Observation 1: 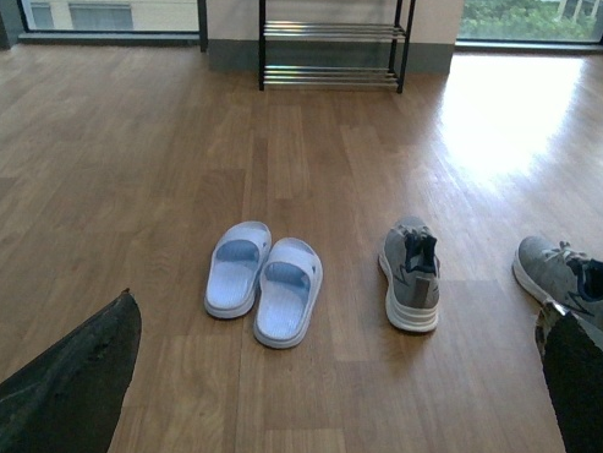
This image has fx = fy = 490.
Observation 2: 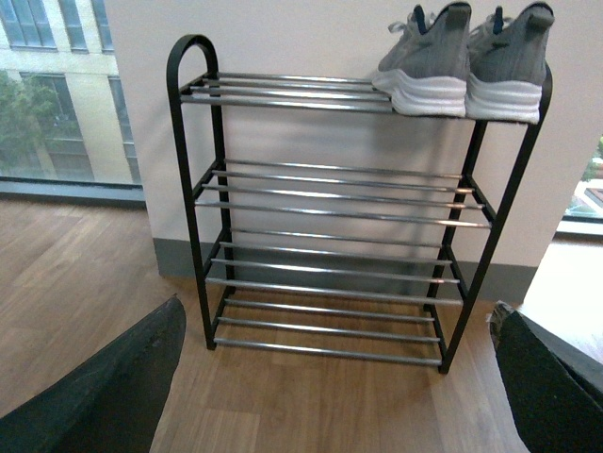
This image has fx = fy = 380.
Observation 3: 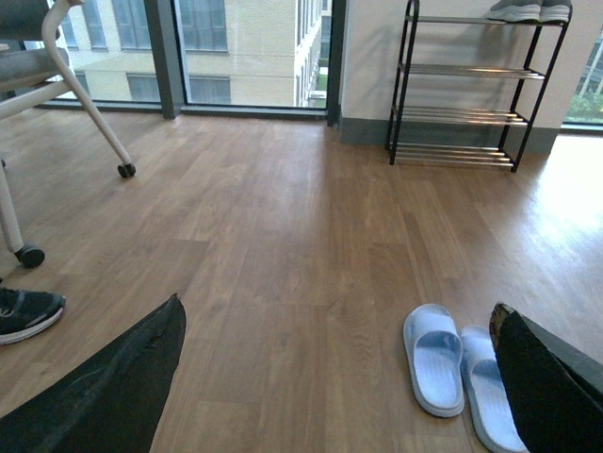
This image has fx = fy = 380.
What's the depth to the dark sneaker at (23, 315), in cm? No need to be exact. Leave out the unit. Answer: 73
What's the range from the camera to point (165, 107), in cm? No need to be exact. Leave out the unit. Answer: 193
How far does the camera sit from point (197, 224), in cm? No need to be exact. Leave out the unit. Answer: 109
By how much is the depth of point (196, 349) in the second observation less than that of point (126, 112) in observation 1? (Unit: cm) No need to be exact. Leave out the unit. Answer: 72
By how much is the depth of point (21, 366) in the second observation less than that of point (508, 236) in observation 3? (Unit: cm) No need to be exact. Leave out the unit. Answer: 31
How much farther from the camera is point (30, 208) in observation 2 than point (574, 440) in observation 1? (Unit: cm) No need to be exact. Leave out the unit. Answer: 118
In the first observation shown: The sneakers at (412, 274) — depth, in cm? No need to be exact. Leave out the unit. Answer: 75
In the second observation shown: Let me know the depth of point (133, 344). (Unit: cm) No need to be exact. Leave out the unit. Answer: 8
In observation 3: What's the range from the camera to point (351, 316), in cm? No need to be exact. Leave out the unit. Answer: 78
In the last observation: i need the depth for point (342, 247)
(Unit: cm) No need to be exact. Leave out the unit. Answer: 98
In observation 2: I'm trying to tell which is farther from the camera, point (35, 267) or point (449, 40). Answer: point (35, 267)
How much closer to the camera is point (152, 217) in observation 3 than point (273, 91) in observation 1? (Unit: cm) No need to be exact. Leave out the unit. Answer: 56
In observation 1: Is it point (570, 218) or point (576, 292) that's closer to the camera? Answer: point (576, 292)
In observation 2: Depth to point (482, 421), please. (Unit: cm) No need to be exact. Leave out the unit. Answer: 64
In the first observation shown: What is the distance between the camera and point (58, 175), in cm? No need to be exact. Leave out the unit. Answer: 113
